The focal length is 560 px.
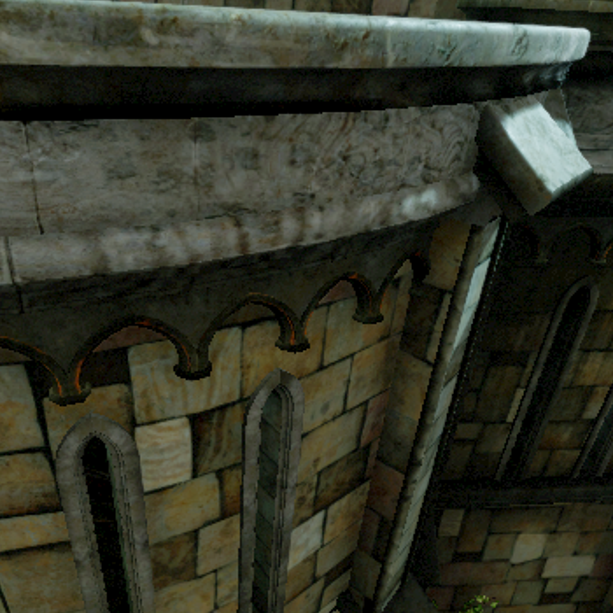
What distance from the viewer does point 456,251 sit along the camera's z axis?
3.50m

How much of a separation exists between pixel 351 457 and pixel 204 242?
241 cm

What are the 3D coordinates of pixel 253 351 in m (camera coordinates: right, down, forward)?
(-0.28, 0.24, 2.89)

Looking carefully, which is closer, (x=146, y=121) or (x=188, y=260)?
(x=146, y=121)

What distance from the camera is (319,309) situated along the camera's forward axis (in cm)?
310

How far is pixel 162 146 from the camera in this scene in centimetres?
199

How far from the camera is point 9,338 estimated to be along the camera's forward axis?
7.09 feet

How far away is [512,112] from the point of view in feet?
10.7

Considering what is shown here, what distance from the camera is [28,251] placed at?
1.88 meters

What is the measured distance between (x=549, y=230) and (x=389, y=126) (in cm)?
316

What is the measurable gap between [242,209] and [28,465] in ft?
5.19

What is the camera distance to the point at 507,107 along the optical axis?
3255 millimetres

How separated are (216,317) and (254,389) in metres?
0.59

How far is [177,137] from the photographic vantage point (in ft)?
6.58

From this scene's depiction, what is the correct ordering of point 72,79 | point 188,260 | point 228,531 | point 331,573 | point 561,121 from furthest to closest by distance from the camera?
1. point 331,573
2. point 561,121
3. point 228,531
4. point 188,260
5. point 72,79

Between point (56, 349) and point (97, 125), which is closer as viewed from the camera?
point (97, 125)

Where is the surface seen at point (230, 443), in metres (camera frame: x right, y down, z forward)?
(-0.43, 0.78, 3.06)

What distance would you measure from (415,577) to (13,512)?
479 centimetres

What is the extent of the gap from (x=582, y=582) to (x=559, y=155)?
660 centimetres

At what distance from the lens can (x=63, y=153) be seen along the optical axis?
1.86 metres

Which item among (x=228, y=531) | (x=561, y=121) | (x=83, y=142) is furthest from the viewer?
(x=561, y=121)

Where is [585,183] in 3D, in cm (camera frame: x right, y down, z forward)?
(217, -92, 478)

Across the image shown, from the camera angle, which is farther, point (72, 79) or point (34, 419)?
point (34, 419)
